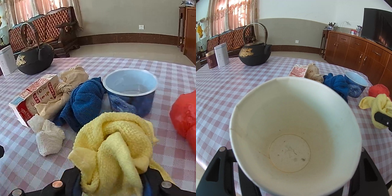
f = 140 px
Prompt: Is the spot at pixel <191, 115> further back in the scene than the knotted yellow cloth seen at <116, 146>? Return a boolean.
Response: true

Prompt: From where this photo was taken, how far away is the spot at pixel <71, 81>? Reply in plain English.
Response: It's roughly 27.8 cm from the lens.

Prompt: Is the spot at pixel <154, 97> in excess of 51 cm from the lens? Return a boolean.
Response: false

Prompt: Depth of the spot at pixel <79, 15> from the viewer? Reply in plain English.
Response: About 224.1 cm from the camera.

Prompt: Find how much deeper the spot at pixel <96, 25> is than the spot at pixel <12, 188> in this image. Reply in plain English.
Response: It's 219.7 cm farther away.

